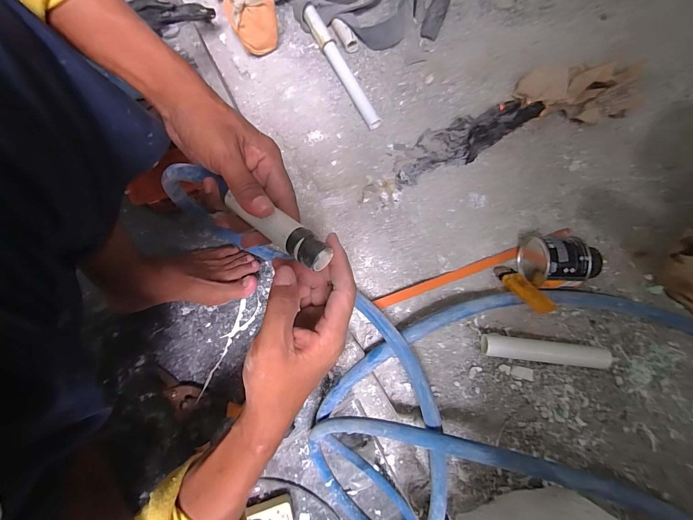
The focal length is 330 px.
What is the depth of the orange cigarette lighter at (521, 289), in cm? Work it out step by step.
Endpoints: (496, 266), (550, 311)
Real size ≈ 9.0 cm
Apparent size = √((550 - 496)² + (311 - 266)²) = 70 px
Depth = focal length × real size / apparent size = 330 × 9.0 / 70 = 42.4 cm
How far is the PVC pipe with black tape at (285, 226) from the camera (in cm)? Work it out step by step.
Endpoints: (227, 192), (328, 263)
Real size ≈ 10.7 cm
Apparent size = √((328 - 227)² + (263 - 192)²) = 123 px
Depth = focal length × real size / apparent size = 330 × 10.7 / 123 = 28.7 cm
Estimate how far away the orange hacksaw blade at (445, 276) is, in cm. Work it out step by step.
Endpoints: (375, 305), (517, 250)
Real size ≈ 20.3 cm
Apparent size = √((517 - 375)² + (305 - 250)²) = 152 px
Depth = focal length × real size / apparent size = 330 × 20.3 / 152 = 44.1 cm
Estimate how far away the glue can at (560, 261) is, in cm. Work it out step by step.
Endpoints: (516, 262), (602, 259)
Real size ≈ 11.0 cm
Apparent size = √((602 - 516)² + (262 - 259)²) = 86 px
Depth = focal length × real size / apparent size = 330 × 11.0 / 86 = 42.2 cm
